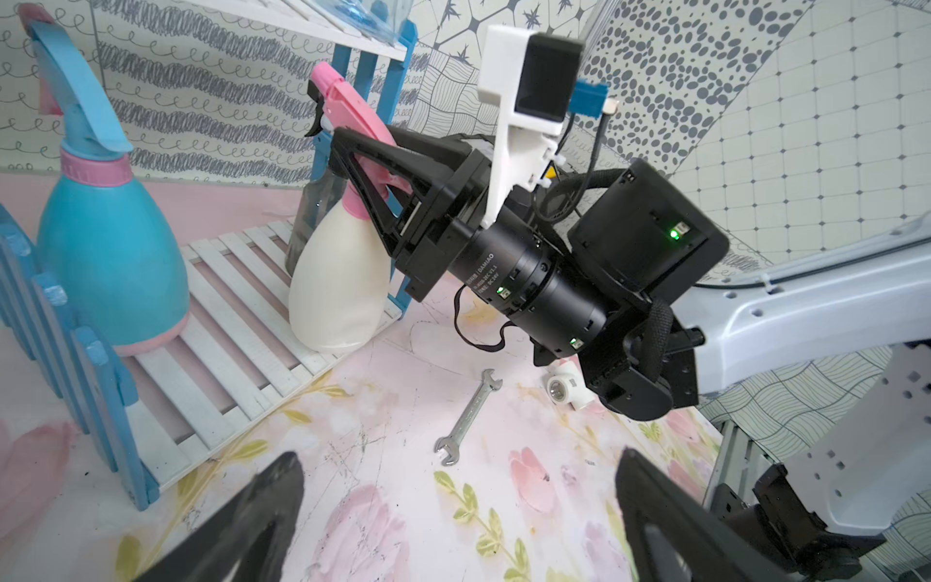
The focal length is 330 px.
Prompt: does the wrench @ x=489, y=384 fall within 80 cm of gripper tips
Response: yes

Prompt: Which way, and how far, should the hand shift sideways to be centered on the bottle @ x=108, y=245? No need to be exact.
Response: 23 cm left

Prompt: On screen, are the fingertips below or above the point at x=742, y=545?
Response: above

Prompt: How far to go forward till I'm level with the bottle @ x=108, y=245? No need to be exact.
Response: ~14 cm

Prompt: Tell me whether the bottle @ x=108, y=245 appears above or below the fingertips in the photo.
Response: above

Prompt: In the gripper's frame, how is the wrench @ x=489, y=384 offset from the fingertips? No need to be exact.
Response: 4 cm right, 23 cm down and 27 cm forward

